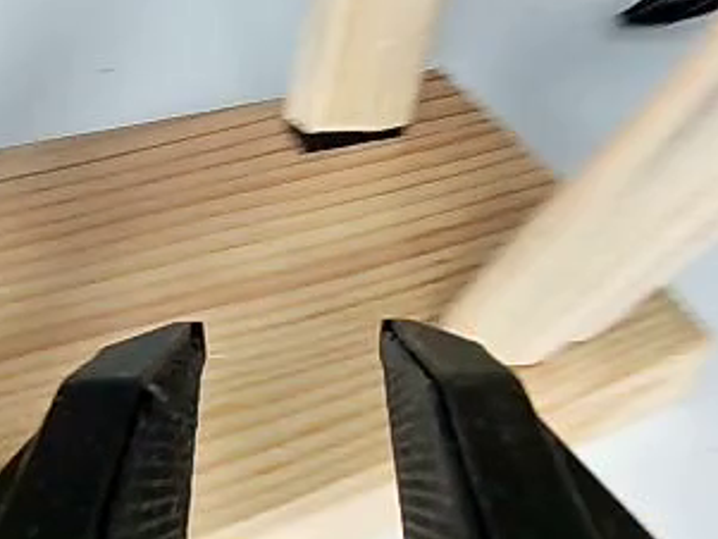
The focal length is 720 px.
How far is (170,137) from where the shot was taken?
8.57 inches

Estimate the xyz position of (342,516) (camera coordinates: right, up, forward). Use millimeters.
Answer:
(-4, -53, 154)

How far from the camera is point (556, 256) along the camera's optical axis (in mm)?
148

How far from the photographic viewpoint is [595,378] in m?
0.19

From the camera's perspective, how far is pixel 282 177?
216 millimetres

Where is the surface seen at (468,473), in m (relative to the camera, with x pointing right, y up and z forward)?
(0.010, -0.018, 0.065)

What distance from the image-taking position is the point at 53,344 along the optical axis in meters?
0.16

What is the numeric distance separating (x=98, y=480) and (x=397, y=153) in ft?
0.60

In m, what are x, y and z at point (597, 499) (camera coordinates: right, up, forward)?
(0.020, -0.020, 0.065)

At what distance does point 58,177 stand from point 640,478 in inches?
6.90

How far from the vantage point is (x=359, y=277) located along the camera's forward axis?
0.20m

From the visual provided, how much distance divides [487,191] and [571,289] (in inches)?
3.07

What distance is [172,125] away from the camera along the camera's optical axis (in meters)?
0.22

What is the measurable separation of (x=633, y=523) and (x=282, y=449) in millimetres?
101

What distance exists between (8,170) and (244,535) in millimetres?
125

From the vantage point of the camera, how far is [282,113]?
235mm

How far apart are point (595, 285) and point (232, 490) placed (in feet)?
0.28

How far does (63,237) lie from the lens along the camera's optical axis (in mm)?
185
